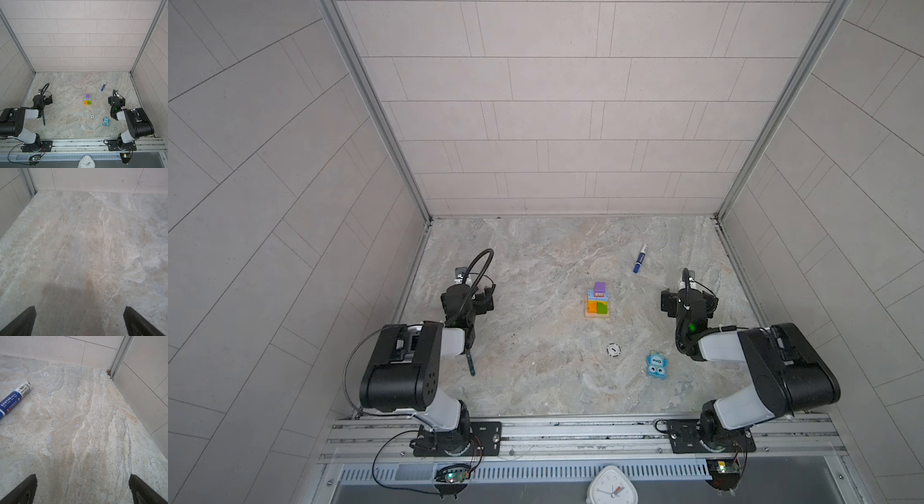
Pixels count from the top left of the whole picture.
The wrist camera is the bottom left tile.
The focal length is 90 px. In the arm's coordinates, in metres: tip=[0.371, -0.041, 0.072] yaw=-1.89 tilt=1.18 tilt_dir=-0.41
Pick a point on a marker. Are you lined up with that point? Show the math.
Marker: at (6, 405)
Going straight down, the gripper lands at: (72, 491)
Offset right in the image ≈ -0.134 m
Offset up in the image ≈ 0.121 m
Image right, in the arm's axes = (cos(yaw), sin(yaw)) = (cos(-1.89), sin(-1.89)) = (-0.314, -0.949)
Image up, in the arm's axes = (-sin(yaw), cos(yaw)) = (0.949, -0.314)
Move = offset right × image right + offset up × image up = -0.134 × (-0.314, -0.949) + 0.121 × (0.949, -0.314) = (0.157, 0.089) m
Target = tip + move = (0.371, -0.041) + (0.157, 0.089) = (0.528, 0.048) m
Distance to move = √(0.157² + 0.089²) = 0.180 m
Lined up (within 0.02 m)? 0.180 ≥ 0.02, so no
